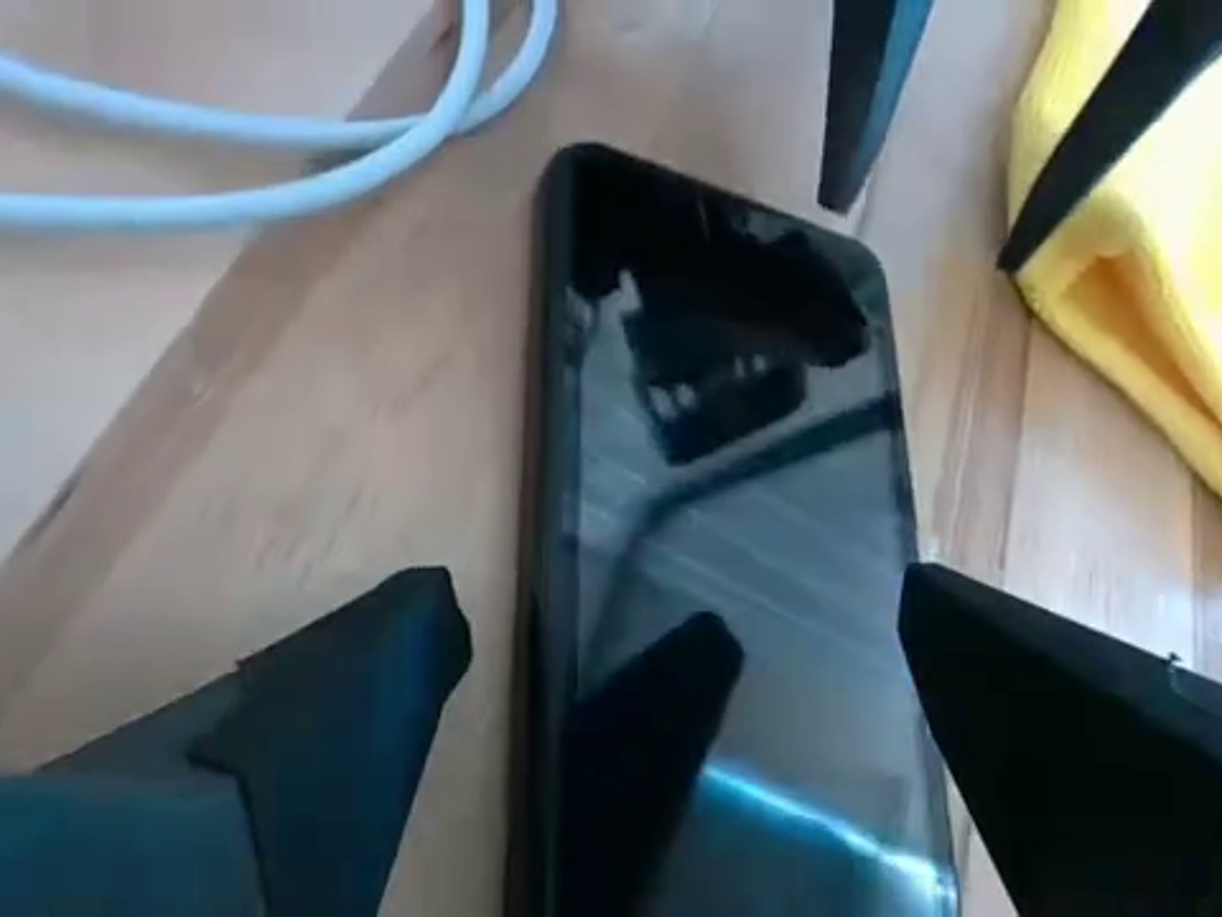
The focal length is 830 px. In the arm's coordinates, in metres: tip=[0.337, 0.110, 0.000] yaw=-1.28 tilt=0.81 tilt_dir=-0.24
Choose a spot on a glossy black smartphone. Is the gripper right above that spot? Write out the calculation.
Glossy black smartphone: pixel (729, 538)
Spot straight below the gripper: (663, 614)
Offset right in the image ~ 0.012 m
Offset up in the image ~ 0.012 m
Image right, in the arm's axes = (cos(yaw), sin(yaw)) = (cos(-1.28), sin(-1.28)) = (0.287, -0.958)
Image up, in the arm's axes = (-sin(yaw), cos(yaw)) = (0.958, 0.287)
Move = offset right * image right + offset up * image up = 0.012 * (0.287, -0.958) + 0.012 * (0.958, 0.287) = (0.015, -0.008) m
Goal = tip + move = (0.337, 0.110) + (0.015, -0.008) = (0.352, 0.102) m
Length of the move = sqrt(0.015**2 + (-0.008)**2) = 0.017 m
Lined up (within 0.02 m)? 0.017 < 0.02, so yes
